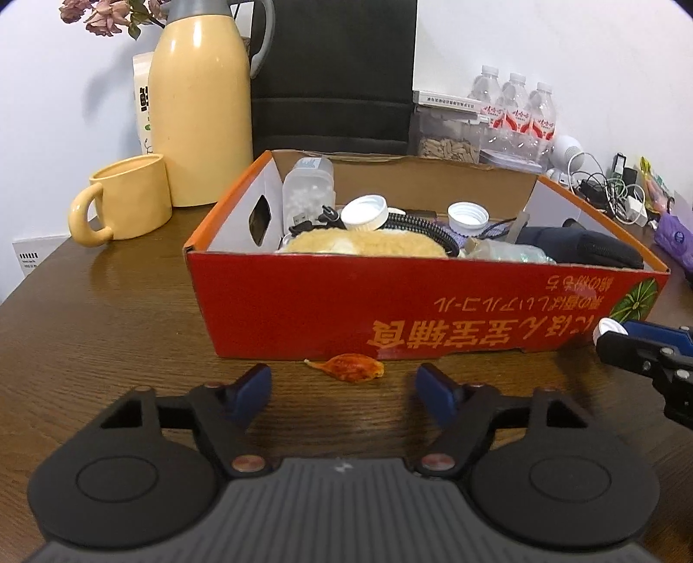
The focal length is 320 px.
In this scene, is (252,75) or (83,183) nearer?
(252,75)

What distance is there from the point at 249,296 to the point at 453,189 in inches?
11.36

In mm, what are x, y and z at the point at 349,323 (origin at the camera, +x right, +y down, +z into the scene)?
(3, 17, 159)

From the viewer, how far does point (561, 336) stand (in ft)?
0.58

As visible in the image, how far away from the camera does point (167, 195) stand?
0.33 meters

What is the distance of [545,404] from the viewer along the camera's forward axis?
0.259 feet

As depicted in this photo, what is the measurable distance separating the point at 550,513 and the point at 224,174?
41.9 centimetres

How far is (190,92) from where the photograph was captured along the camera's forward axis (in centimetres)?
29.1

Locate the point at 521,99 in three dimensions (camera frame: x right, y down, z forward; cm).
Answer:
(34.3, -36.7, 47.9)

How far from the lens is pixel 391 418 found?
0.492 ft

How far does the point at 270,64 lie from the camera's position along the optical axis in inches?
15.83

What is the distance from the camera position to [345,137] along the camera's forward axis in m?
0.46

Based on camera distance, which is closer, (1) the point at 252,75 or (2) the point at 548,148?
(1) the point at 252,75

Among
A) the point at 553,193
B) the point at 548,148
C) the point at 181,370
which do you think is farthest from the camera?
the point at 548,148

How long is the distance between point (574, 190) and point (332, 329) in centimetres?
70.5

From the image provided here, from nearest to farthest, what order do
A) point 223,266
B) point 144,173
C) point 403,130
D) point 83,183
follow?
point 223,266 → point 144,173 → point 403,130 → point 83,183

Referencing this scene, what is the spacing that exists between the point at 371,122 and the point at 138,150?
1.663 feet

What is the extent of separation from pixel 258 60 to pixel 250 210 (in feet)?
0.80

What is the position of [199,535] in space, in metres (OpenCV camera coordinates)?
(-0.023, 0.039, 0.037)

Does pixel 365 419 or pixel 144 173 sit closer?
pixel 365 419

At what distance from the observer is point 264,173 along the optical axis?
0.917ft

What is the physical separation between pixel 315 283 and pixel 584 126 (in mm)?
759

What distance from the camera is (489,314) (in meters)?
0.16
